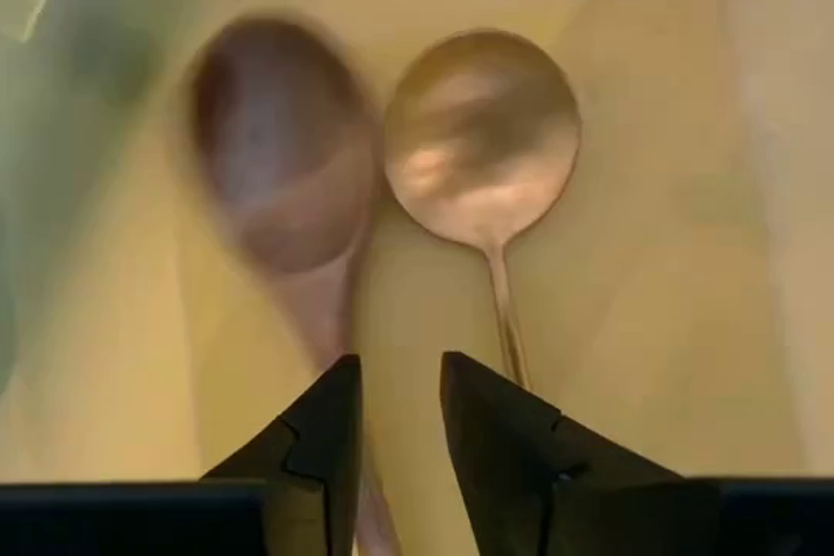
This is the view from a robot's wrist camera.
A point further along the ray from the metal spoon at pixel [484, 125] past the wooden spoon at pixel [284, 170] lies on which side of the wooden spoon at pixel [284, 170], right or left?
Left.
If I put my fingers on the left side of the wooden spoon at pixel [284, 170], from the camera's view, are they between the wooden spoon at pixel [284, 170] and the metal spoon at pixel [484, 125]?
No.
